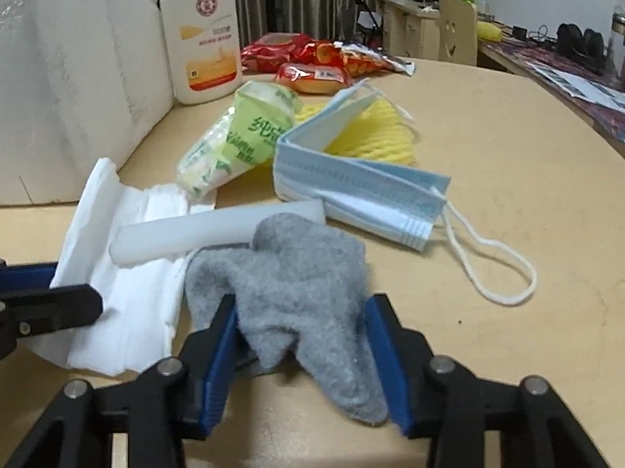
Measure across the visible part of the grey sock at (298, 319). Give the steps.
Actual size ≈ 5.5 cm
Opposite edges: (272, 370), (344, 232)
Size in the image = √((344 − 272)² + (370 − 232)²) = 156 px
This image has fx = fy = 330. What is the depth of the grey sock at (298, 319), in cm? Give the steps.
Distance from the camera = focal length × actual size / size in the image = 330 × 5.5 / 156 = 11.6 cm
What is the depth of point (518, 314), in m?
0.123
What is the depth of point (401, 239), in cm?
15.2
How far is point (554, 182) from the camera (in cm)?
19.9
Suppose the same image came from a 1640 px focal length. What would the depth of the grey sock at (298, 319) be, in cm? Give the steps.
Distance from the camera = focal length × actual size / size in the image = 1640 × 5.5 / 156 = 57.8 cm
